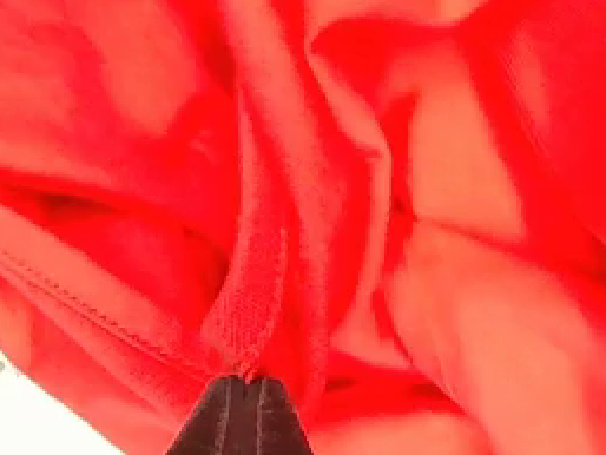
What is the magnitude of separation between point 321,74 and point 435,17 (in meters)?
0.026

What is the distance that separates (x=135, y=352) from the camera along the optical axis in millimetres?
215

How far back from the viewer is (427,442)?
21.2 cm

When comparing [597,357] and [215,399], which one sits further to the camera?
[597,357]

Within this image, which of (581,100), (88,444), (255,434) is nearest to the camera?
(255,434)

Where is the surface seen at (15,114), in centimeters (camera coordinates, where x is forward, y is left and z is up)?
(20.9, 6.5, 2.5)

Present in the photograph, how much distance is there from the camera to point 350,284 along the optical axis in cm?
21.0

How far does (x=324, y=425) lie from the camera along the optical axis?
0.215 metres

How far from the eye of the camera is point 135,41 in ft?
0.697

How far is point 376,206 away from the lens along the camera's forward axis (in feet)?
0.673

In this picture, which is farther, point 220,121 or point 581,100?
point 220,121

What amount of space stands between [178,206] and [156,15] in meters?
0.043

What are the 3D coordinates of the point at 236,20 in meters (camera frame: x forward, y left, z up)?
(0.198, 0.014, 0.044)

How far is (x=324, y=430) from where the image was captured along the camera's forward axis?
8.44 inches

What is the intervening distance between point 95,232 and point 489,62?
0.097m

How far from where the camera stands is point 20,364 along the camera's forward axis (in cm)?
23.5

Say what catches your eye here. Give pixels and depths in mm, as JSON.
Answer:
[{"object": "red fabric", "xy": [588, 60], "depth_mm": 185}]

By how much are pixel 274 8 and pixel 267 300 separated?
0.063 meters
